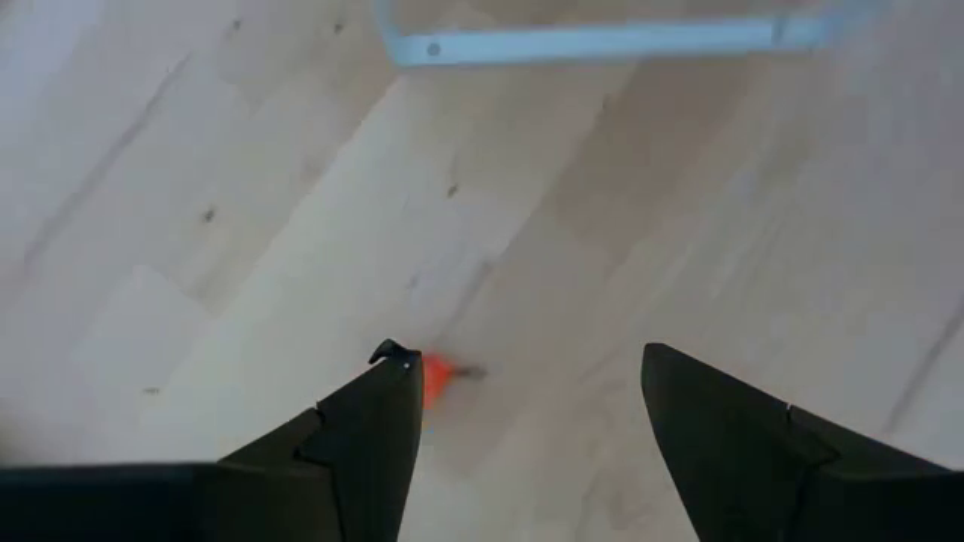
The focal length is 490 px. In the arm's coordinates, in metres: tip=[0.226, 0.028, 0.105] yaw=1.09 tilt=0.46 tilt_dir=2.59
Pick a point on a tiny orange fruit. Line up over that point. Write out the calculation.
Tiny orange fruit: at (437, 375)
Spot straight below the gripper: (501, 345)
Offset right in the picture ≈ -0.028 m
Offset up in the picture ≈ -0.013 m
Picture right, in the arm's axes = (cos(yaw), sin(yaw)) = (cos(1.09), sin(1.09)) = (0.462, 0.887)
Picture up, in the arm's axes = (-sin(yaw), cos(yaw)) = (-0.887, 0.462)
Move = offset right × picture right + offset up × picture up = -0.028 × (0.462, 0.887) + (-0.013) × (-0.887, 0.462) = (-0.001, -0.031) m
Target = tip + move = (0.226, 0.028) + (-0.001, -0.031) = (0.225, -0.003) m
Length of the move = √((-0.001)² + (-0.031)²) = 0.031 m
Lined up to begin with (within 0.02 m)? 0.031 ≥ 0.02, so no
